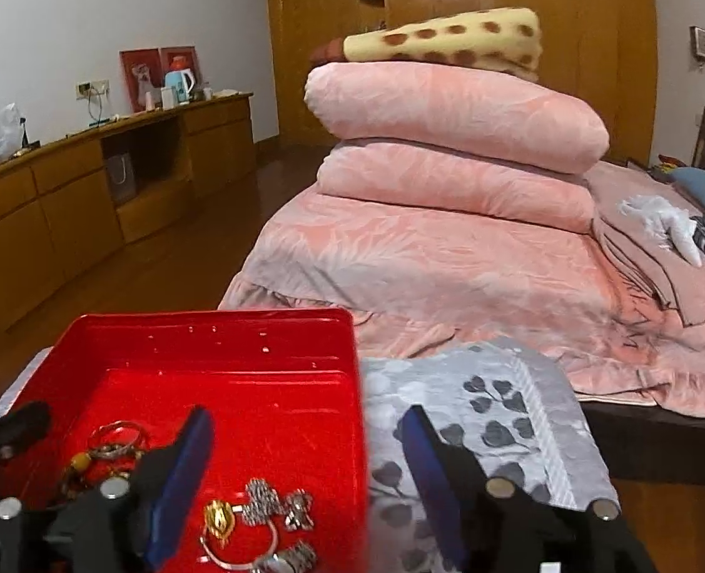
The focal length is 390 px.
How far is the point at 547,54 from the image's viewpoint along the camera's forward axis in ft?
7.516

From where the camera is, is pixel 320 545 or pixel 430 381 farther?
pixel 430 381

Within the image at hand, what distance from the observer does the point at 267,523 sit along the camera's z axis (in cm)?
19.8

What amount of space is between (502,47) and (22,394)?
92.1cm

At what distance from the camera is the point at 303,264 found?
0.681m

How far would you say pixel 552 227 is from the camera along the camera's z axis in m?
0.744

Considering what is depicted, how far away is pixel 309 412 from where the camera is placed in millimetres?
284

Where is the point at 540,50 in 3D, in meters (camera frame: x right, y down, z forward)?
(0.429, -0.525, 0.658)

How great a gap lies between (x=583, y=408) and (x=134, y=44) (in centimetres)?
278.3

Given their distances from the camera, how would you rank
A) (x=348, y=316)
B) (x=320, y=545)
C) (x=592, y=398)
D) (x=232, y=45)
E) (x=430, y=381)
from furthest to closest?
1. (x=232, y=45)
2. (x=592, y=398)
3. (x=430, y=381)
4. (x=348, y=316)
5. (x=320, y=545)

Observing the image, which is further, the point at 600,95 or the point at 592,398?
the point at 600,95

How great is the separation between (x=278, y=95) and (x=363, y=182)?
132.00 inches

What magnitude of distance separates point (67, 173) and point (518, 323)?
65.25 inches

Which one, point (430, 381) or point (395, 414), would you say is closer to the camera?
point (395, 414)

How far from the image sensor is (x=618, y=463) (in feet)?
1.882

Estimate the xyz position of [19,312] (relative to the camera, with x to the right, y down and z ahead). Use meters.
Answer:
(-1.292, 0.070, 1.080)

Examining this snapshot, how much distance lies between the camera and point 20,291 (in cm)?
107.6

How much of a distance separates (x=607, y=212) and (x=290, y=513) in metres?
0.869

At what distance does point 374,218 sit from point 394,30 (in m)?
0.433

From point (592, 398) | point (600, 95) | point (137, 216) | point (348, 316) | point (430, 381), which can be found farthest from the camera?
point (600, 95)

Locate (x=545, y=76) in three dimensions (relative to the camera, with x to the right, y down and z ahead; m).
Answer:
(1.538, -1.650, 2.387)

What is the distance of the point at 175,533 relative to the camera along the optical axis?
0.220ft

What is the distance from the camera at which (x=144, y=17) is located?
1786 millimetres
